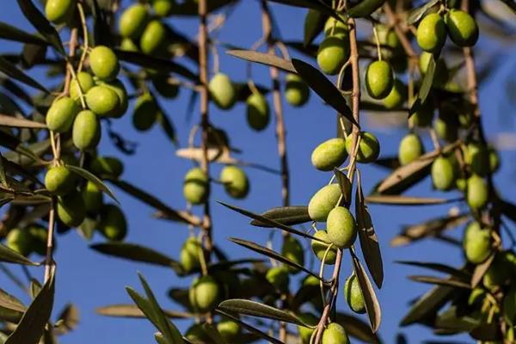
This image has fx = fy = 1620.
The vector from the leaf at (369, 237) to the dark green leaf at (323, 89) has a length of 0.08 metres.
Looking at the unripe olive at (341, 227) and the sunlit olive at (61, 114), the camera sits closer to the unripe olive.
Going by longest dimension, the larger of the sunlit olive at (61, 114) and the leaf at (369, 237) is the leaf.
